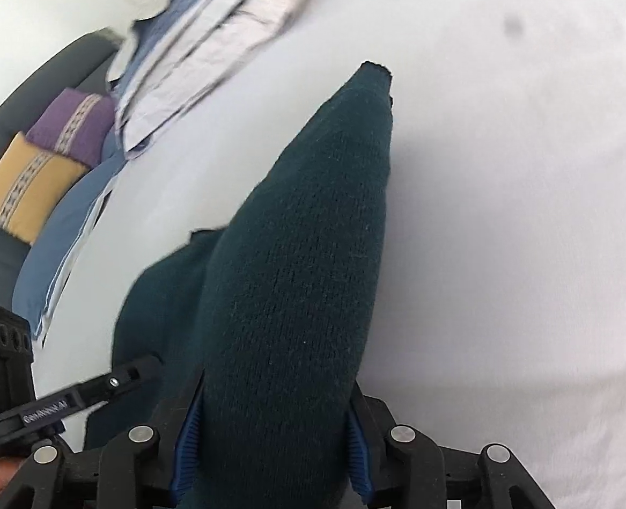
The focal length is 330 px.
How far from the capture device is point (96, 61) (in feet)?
4.510

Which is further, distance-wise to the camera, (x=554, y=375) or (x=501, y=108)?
(x=501, y=108)

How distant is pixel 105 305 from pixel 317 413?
18.96 inches

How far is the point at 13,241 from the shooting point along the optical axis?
3.132 feet

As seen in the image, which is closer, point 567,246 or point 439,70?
point 567,246

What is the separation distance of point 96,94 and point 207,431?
174.0 centimetres

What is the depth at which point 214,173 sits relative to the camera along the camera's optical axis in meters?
0.447

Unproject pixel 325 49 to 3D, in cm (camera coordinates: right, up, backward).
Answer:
(2.9, 35.5, -49.7)

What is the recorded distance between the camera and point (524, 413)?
12.3 cm

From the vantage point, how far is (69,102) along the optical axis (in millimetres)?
1115

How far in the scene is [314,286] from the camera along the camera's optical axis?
0.330ft

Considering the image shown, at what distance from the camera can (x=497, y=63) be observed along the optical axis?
0.255 m

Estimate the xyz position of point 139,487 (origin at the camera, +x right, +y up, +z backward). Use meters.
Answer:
(-0.037, -0.050, -0.052)

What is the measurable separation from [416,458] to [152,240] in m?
0.472

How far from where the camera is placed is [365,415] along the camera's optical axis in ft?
0.292

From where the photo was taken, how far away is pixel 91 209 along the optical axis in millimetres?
898

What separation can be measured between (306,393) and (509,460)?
2.43 inches

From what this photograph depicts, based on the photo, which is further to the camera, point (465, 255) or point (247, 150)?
point (247, 150)

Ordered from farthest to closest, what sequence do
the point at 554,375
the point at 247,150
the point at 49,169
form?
1. the point at 49,169
2. the point at 247,150
3. the point at 554,375

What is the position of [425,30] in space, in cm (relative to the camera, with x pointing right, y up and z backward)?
(15.8, 30.8, -36.0)

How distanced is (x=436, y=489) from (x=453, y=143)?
24.3cm

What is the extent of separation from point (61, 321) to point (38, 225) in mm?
683

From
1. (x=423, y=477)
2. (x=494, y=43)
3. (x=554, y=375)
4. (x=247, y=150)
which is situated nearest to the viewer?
(x=423, y=477)
